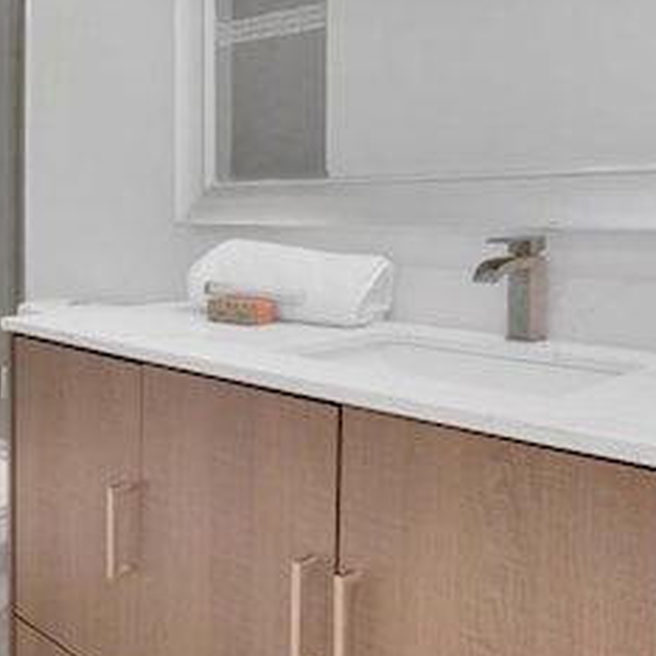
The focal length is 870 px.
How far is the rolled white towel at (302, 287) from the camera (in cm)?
158.4
